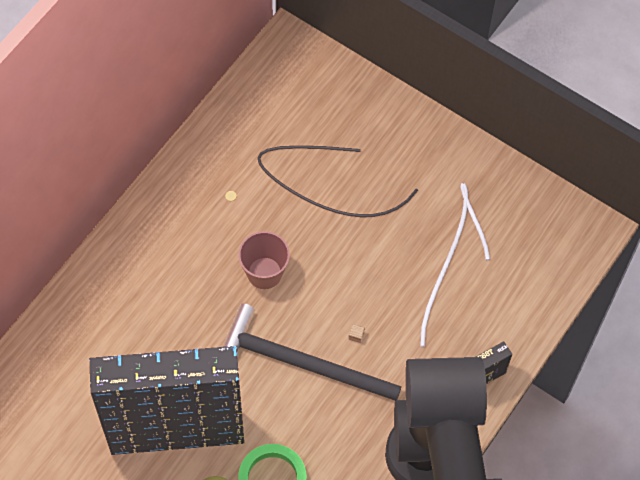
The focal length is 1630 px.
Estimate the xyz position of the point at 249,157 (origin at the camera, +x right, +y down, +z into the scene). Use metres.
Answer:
(-0.120, -0.140, 2.776)

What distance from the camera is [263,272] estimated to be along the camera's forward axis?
2.683 m

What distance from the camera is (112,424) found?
242.0 centimetres

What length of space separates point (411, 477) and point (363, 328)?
26.1 cm

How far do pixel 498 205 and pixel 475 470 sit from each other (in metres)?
0.668

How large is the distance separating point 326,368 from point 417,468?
21.9 cm

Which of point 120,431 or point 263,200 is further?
point 263,200

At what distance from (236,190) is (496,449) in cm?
105.5

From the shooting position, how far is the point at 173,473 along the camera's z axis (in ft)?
8.338

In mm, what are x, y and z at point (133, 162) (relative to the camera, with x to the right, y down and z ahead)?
(-319, -133, 2798)

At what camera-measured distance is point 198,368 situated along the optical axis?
90.83 inches

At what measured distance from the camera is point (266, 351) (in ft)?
8.548

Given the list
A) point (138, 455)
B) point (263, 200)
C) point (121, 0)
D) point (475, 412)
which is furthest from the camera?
point (263, 200)

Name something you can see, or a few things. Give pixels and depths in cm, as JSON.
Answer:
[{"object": "hammer", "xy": [303, 358], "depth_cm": 259.8}]

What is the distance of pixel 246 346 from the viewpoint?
2611mm

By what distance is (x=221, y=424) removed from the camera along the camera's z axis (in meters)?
2.467

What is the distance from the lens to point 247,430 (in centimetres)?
257.3

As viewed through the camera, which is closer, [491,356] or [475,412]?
[475,412]
